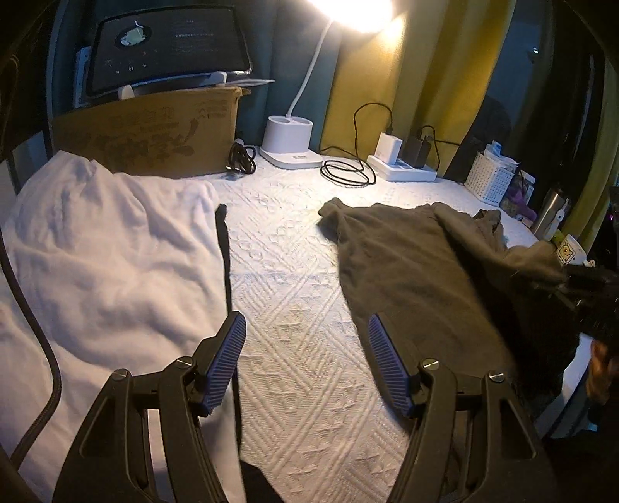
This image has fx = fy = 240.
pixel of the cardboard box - (154,135)
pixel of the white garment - (104,252)
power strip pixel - (402,166)
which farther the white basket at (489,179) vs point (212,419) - the white basket at (489,179)
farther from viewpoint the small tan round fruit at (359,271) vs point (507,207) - not in view
